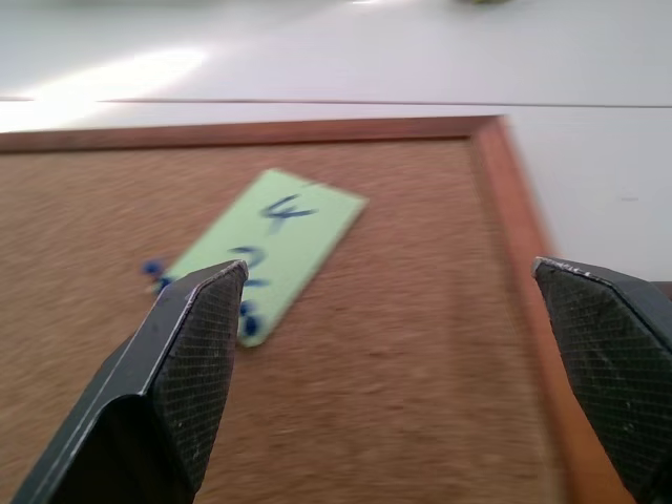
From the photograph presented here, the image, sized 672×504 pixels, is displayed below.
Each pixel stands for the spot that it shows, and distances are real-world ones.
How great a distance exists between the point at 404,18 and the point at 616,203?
21.8 cm

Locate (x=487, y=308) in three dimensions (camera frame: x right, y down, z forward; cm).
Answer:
(5.5, 2.0, 14.4)

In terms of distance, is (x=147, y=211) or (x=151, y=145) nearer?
(x=147, y=211)

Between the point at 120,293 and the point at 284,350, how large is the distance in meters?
0.07

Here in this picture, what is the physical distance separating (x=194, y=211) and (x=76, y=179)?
7.3 cm

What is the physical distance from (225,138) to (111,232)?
7.5 centimetres

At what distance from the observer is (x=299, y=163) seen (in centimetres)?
20.3

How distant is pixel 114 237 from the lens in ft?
0.58

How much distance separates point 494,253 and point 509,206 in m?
0.03

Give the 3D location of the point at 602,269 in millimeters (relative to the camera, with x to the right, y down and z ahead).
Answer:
(54, 4, 82)

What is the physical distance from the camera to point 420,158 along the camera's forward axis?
199mm

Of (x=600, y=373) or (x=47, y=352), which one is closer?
(x=600, y=373)

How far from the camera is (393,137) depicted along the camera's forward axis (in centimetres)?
20.8

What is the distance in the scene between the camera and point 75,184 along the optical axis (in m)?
0.20

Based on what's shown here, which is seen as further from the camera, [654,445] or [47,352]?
[47,352]

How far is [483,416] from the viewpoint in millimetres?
121

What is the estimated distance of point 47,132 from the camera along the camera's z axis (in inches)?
9.00

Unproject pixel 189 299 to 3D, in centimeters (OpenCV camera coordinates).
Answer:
(-2.6, 0.9, 7.4)

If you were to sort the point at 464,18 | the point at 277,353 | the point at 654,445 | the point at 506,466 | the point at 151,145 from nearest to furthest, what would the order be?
the point at 654,445 → the point at 506,466 → the point at 277,353 → the point at 151,145 → the point at 464,18

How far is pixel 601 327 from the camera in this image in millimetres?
76

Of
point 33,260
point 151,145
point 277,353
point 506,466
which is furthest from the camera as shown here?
point 151,145

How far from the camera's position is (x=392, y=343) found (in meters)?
0.14

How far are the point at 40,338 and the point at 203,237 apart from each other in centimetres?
6.9
